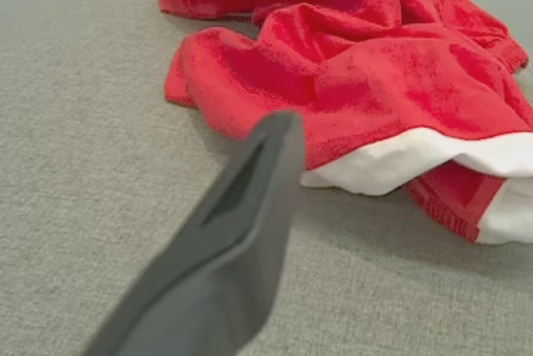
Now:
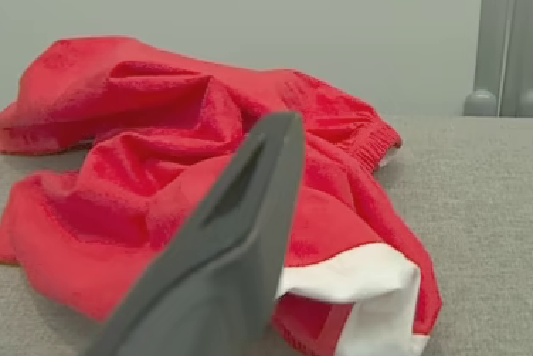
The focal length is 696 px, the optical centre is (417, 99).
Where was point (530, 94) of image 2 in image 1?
out of view
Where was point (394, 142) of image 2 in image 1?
[523, 61]
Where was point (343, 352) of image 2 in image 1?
[487, 221]
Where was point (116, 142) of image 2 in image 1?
[294, 10]
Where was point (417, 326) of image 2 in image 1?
out of view
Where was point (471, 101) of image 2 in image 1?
out of view
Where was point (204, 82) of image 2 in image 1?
out of view
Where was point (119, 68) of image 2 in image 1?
out of view
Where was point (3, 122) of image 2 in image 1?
out of view
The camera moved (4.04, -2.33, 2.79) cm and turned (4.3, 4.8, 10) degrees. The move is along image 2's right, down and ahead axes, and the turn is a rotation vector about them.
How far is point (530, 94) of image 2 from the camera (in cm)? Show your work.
Same point in image 1: out of view, so can't triangulate
Depth by eye ≈ 84.1 cm
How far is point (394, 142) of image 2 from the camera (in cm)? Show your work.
Same point in image 1: (523, 61)
Lens distortion: small
With the camera's turn undone = (523, 61) rotated by (-4.3, -4.8, -10) degrees = (460, 101)
Disparity in x = 460 − 394 = 66 px
Pixels from centre = 460 − 417 = 43 px
Depth = (focal length × move right − pixels from centre × move ahead) ÷ disparity = (696 × 4.04 − 43 × 2.79) ÷ 66 = (2811.84 − 119.97) ÷ 66 = 2691.87 ÷ 66 = 40.8 cm
